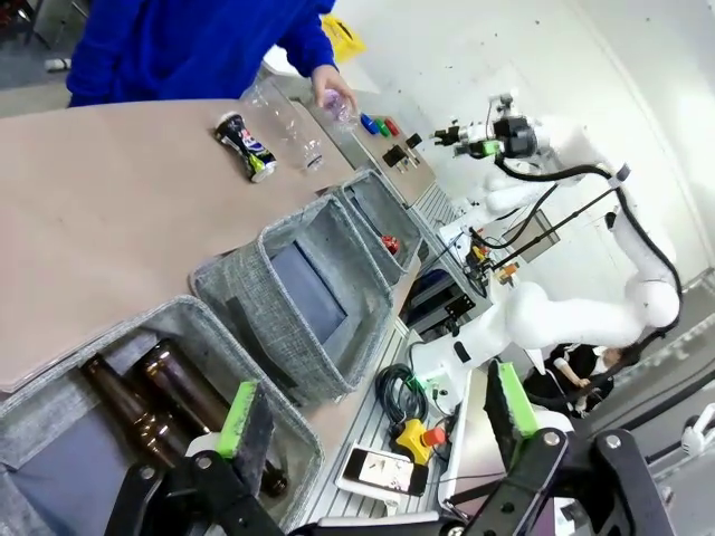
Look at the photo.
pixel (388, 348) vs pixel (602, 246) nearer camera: pixel (388, 348)
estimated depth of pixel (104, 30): 53.5 cm
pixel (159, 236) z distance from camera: 46.8 cm
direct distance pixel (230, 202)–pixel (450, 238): 165.3 cm
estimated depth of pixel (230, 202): 62.1 cm
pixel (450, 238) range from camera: 211.6 cm
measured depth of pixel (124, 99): 66.2 cm
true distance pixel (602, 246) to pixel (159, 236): 330.6 cm
